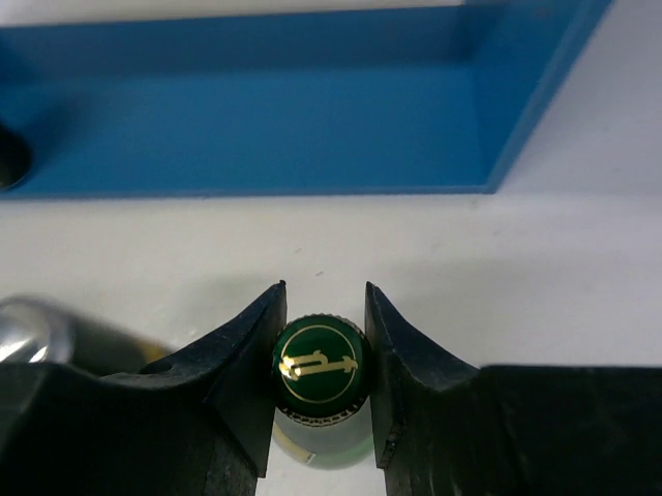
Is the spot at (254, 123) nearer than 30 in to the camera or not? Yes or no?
yes
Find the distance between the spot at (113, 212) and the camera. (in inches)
The spot at (113, 212) sits about 13.5 in away.
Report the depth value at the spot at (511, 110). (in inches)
Around 10.8 in.
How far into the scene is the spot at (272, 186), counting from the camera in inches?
About 13.2 in.
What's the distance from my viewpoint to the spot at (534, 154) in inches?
The depth is 13.4 in.
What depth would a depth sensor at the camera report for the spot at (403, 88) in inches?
It's about 14.2 in away.
